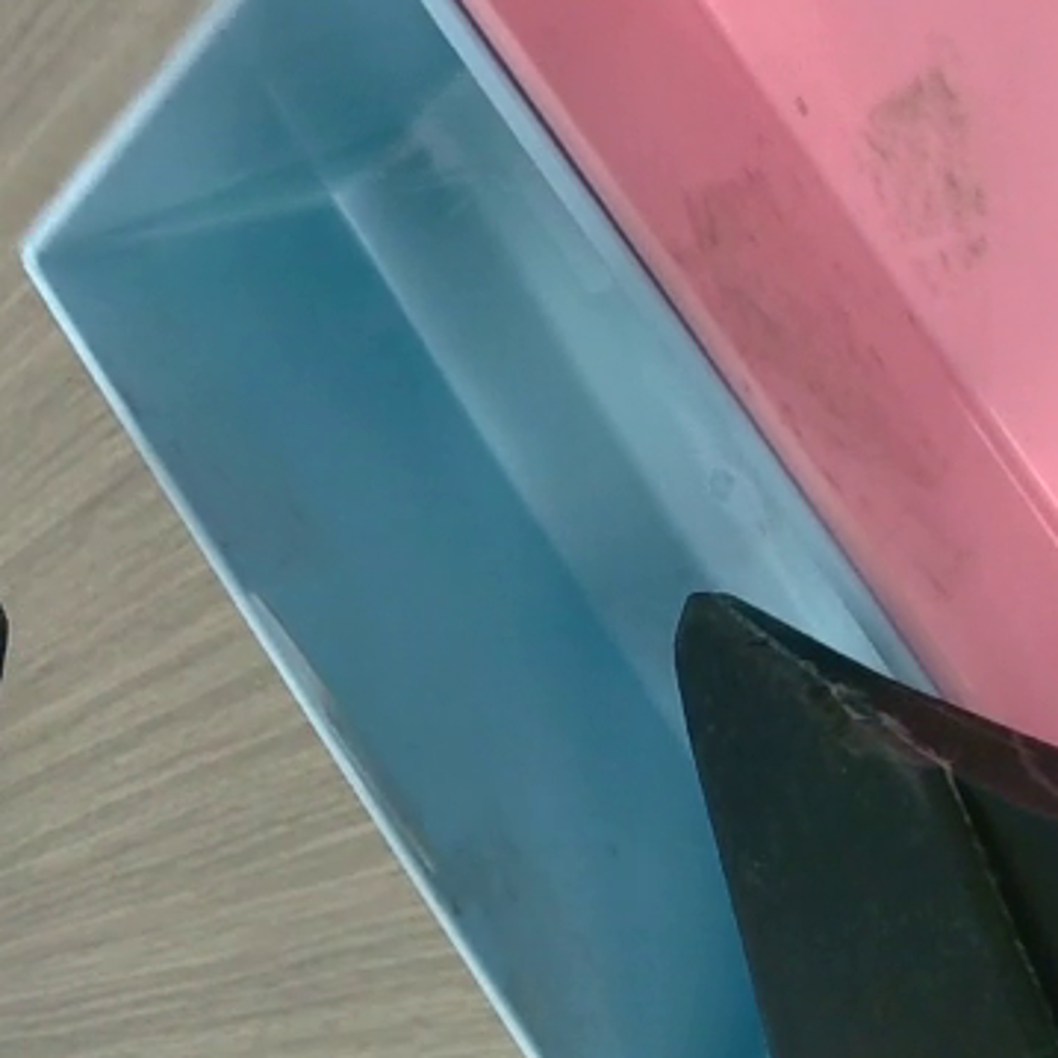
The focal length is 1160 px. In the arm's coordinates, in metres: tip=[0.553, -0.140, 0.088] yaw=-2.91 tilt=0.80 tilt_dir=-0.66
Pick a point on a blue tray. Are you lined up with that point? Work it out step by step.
Blue tray: at (446, 446)
Spot straight below the gripper: (560, 476)
Error right in the image ≈ -0.016 m
Error up in the image ≈ 0.006 m
Image right, in the arm's axes = (cos(yaw), sin(yaw)) = (cos(-2.91), sin(-2.91)) = (-0.973, -0.230)
Image up, in the arm's axes = (-sin(yaw), cos(yaw)) = (0.230, -0.973)
Move = error right · image right + error up · image up = -0.016 · (-0.973, -0.230) + 0.006 · (0.230, -0.973) = (0.017, -0.002) m
Target = tip + move = (0.553, -0.140) + (0.017, -0.002) = (0.570, -0.142) m
Length of the move = √(0.017² + (-0.002)²) = 0.017 m
Lined up (within 0.02 m)? 0.017 < 0.02, so yes
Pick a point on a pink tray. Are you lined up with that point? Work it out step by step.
Pink tray: at (918, 42)
Spot straight below the gripper: (560, 476)
Error right in the image ≈ 0.050 m
Error up in the image ≈ 0.071 m
Image right, in the arm's axes = (cos(yaw), sin(yaw)) = (cos(-2.91), sin(-2.91)) = (-0.973, -0.230)
Image up, in the arm's axes = (-sin(yaw), cos(yaw)) = (0.230, -0.973)
Move = error right · image right + error up · image up = 0.050 · (-0.973, -0.230) + 0.071 · (0.230, -0.973) = (-0.032, -0.081) m
Target = tip + move = (0.553, -0.140) + (-0.032, -0.081) = (0.521, -0.221) m
Length of the move = √((-0.032)² + (-0.081)²) = 0.087 m
Lined up (within 0.02 m)? 0.087 ≥ 0.02, so no
